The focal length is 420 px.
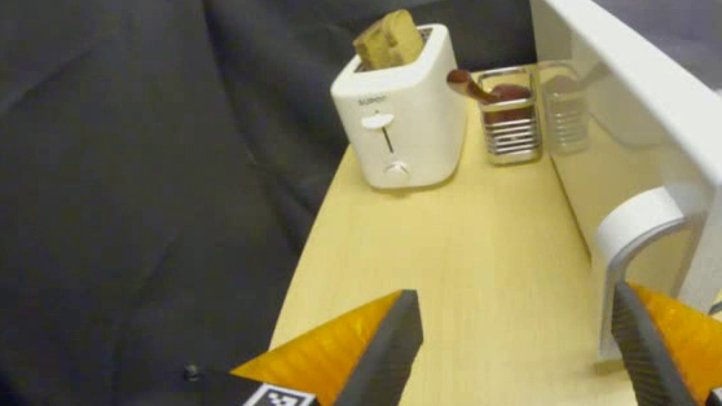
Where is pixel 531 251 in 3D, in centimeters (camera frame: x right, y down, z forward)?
(18.2, 6.6, 42.7)

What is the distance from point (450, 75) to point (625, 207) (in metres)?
0.304

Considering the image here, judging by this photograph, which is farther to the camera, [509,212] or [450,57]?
[450,57]

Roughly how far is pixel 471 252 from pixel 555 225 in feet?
0.344

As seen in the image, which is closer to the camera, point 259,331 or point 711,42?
point 711,42

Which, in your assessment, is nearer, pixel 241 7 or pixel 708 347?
pixel 708 347

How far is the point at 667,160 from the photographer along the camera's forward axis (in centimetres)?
13.9

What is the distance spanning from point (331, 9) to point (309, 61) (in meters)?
0.140

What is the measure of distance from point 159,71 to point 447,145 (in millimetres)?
578

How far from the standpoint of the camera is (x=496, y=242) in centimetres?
45.6

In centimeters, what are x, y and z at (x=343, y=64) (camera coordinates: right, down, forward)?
(-5.0, -32.8, 84.4)

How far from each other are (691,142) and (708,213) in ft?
0.108

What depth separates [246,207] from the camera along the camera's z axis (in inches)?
38.07

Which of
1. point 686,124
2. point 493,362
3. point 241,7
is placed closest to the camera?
point 686,124

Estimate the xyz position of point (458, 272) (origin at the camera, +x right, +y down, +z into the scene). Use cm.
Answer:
(10.2, 8.8, 44.2)

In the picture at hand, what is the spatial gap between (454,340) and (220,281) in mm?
656

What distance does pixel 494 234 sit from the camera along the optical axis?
46.4cm

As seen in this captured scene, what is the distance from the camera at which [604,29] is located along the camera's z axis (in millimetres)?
213

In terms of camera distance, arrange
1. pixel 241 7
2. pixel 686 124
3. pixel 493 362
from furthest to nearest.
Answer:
pixel 241 7 > pixel 493 362 > pixel 686 124

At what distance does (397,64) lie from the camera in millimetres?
528

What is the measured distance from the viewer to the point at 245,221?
963 mm

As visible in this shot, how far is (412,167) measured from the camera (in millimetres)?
547

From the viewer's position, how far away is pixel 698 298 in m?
0.157
